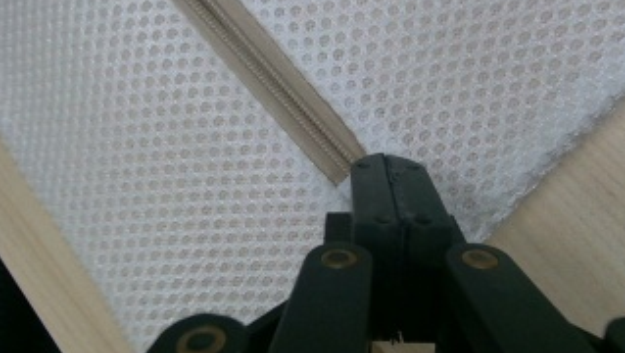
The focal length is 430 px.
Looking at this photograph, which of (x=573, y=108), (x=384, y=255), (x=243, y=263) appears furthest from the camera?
(x=243, y=263)

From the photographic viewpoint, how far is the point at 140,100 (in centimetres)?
13.1

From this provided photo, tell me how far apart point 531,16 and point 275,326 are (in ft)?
0.302

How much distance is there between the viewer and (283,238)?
0.386 ft

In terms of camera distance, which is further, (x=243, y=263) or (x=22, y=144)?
(x=22, y=144)

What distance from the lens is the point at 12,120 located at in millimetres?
144

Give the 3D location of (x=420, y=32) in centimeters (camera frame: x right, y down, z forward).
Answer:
(2.8, -3.7, 10.8)

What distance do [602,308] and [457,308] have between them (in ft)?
0.192

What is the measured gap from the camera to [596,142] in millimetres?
97

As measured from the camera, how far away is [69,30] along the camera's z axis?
139mm

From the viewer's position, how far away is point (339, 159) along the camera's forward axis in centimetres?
11.3

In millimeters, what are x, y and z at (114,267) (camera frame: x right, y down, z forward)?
(-58, 27, 132)

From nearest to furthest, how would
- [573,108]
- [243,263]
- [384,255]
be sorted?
[384,255] < [573,108] < [243,263]

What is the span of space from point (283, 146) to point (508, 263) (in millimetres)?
69

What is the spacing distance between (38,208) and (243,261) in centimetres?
7.1

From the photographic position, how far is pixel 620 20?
94 mm

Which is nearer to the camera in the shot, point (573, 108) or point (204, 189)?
point (573, 108)

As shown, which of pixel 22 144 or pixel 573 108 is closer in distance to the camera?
pixel 573 108

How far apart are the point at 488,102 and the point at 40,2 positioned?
5.58 inches

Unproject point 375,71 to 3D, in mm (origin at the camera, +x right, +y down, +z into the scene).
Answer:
(17, -28, 111)

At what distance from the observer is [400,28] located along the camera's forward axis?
0.109 meters

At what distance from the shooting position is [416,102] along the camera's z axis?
0.353 ft

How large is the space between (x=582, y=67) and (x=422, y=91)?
3.8cm
